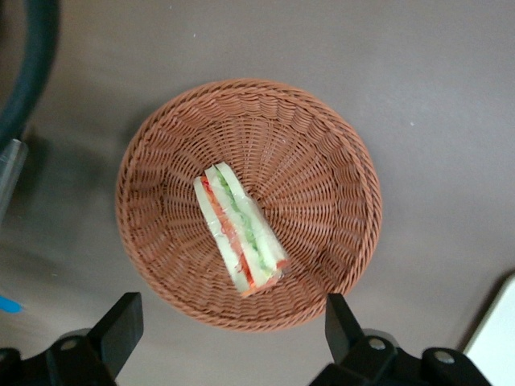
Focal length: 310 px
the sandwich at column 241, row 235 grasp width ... 5 cm
